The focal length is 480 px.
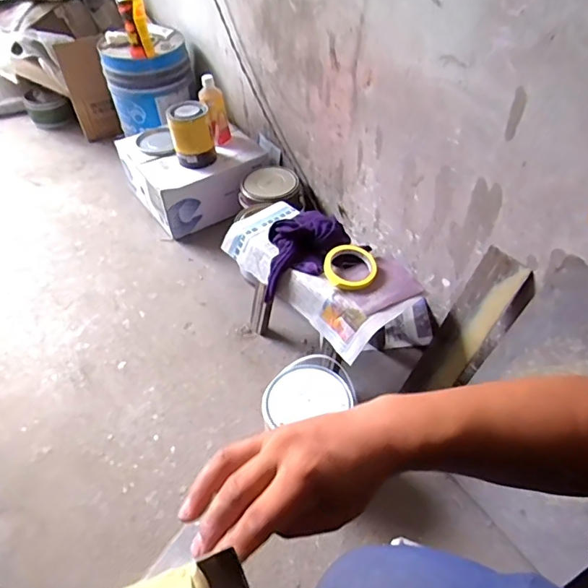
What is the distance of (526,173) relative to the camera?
0.745 m

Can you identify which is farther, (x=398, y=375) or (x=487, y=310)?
(x=398, y=375)

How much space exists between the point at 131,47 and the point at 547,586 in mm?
1561

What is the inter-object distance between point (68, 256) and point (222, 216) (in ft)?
1.416

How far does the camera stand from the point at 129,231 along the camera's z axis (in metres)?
1.414

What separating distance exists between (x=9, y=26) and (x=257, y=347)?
1.490 meters

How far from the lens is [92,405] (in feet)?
3.310

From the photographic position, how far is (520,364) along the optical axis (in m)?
0.781

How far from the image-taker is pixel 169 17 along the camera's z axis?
160.4 centimetres

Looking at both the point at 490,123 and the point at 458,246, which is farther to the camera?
the point at 458,246

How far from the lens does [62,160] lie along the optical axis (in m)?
1.703

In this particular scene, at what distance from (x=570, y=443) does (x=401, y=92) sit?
2.350 ft

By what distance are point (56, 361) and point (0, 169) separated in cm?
95.2

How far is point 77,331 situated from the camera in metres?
1.142

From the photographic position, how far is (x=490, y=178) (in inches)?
31.78

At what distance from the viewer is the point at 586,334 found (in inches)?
27.53

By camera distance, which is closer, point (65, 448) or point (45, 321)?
point (65, 448)

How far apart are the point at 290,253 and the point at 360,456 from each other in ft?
2.089

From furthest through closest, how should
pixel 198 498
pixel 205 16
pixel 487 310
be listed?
pixel 205 16
pixel 487 310
pixel 198 498

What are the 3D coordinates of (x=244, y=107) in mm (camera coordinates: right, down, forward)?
(-148, -561, 1461)

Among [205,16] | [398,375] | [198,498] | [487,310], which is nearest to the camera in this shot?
[198,498]

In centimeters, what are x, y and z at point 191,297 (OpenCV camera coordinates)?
(-25.6, 0.9, 121.3)

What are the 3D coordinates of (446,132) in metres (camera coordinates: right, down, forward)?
(0.265, -0.281, 0.825)
